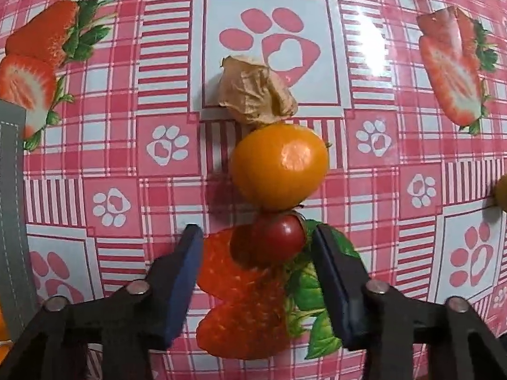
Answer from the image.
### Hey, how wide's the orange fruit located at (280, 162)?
Close to 1.4 in.

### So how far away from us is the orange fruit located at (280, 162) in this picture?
Looks like 3.9 in.

